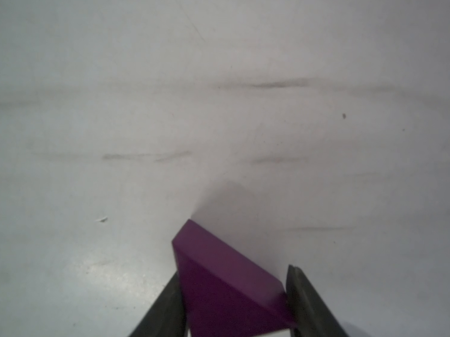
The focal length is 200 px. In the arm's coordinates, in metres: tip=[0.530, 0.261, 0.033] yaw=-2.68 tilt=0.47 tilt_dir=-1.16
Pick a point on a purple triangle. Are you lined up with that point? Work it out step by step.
Purple triangle: at (223, 294)
Spot straight below the gripper: (242, 280)
Gap right in the image ≈ -0.008 m
Gap up in the image ≈ 0.004 m
Image right, in the arm's axes = (cos(yaw), sin(yaw)) = (cos(-2.68), sin(-2.68)) = (-0.895, -0.445)
Image up, in the arm's axes = (-sin(yaw), cos(yaw)) = (0.445, -0.895)
Move = gap right · image right + gap up · image up = -0.008 · (-0.895, -0.445) + 0.004 · (0.445, -0.895) = (0.009, 0.000) m
New position = tip + move = (0.530, 0.261) + (0.009, 0.000) = (0.539, 0.261) m
Distance to move = √(0.009² + 0.000²) = 0.009 m
Lined up (within 0.02 m)? 0.009 < 0.02, so yes
